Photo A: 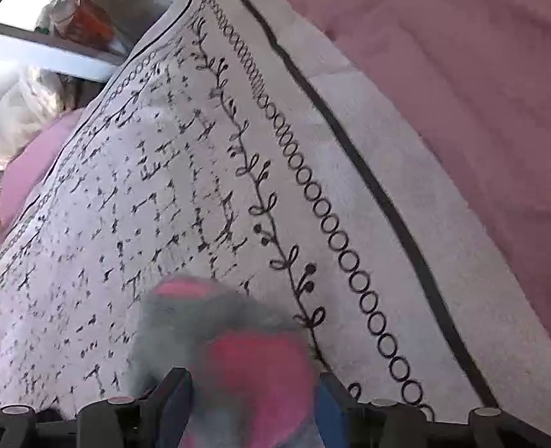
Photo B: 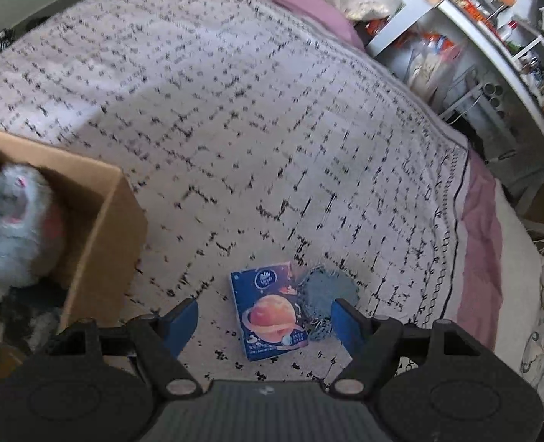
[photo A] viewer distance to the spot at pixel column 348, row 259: 0.215 metres
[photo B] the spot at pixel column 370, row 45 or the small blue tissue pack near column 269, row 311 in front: the small blue tissue pack near column 269, row 311
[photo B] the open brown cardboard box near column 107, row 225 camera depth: 0.127 metres
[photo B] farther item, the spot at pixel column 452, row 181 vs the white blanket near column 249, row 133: the spot at pixel column 452, row 181
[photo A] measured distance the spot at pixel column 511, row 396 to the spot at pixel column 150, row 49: 0.473 metres
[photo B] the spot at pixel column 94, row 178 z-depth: 0.143 metres
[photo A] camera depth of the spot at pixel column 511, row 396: 0.143 metres
